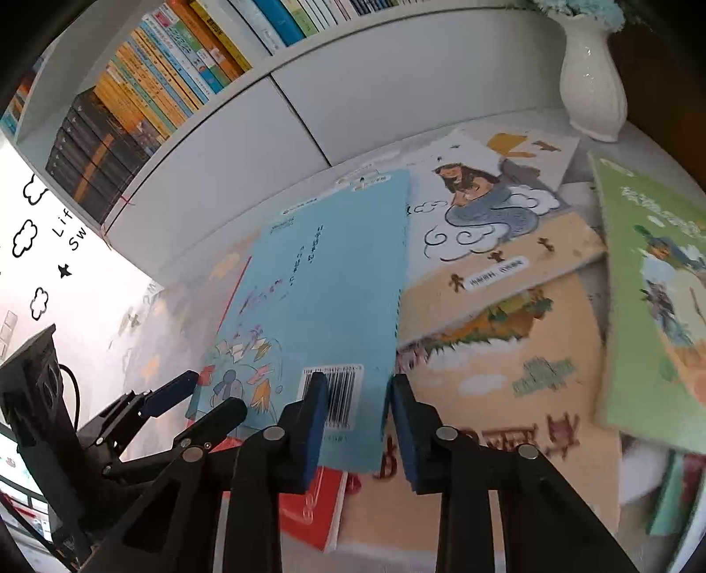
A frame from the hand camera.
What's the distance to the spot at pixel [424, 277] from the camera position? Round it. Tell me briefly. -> Roughly 15cm from the viewpoint.
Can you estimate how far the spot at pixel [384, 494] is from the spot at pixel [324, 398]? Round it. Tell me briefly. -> Estimated: 6cm.
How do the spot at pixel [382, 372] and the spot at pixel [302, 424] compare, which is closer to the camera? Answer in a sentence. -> That's the spot at pixel [302, 424].
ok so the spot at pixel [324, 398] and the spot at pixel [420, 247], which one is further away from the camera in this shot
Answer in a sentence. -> The spot at pixel [420, 247] is farther.
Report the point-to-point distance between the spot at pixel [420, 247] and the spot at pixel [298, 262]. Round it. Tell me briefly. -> Around 10cm, point to point.
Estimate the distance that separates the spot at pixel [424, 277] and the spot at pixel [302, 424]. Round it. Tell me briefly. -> Roughly 10cm in a straight line.
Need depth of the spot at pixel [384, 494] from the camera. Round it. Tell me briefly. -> 11cm from the camera.
